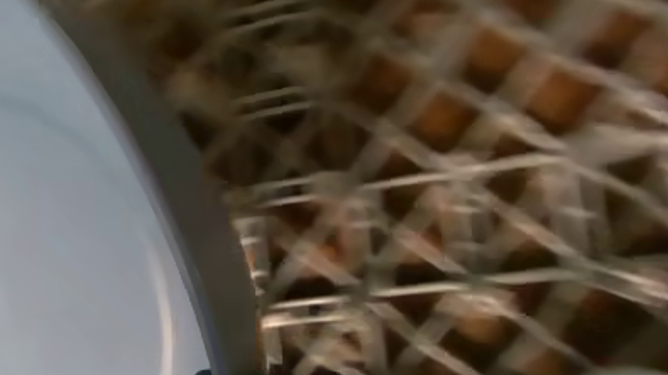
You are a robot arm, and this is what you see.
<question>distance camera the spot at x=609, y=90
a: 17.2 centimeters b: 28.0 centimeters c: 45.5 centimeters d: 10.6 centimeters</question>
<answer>b: 28.0 centimeters</answer>
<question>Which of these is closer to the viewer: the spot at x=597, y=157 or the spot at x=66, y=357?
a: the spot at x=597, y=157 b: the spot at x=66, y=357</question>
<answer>b: the spot at x=66, y=357</answer>
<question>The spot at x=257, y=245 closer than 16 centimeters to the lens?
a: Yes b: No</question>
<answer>b: No</answer>
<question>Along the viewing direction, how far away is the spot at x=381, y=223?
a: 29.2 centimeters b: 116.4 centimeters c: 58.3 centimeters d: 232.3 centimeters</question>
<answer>a: 29.2 centimeters</answer>
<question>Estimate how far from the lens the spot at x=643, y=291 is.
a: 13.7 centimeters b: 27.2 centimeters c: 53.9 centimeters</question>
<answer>b: 27.2 centimeters</answer>
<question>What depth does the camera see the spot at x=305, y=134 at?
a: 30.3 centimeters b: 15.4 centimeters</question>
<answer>a: 30.3 centimeters</answer>
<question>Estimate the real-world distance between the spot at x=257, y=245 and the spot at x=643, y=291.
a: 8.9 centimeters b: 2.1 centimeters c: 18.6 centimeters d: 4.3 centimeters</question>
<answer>c: 18.6 centimeters</answer>
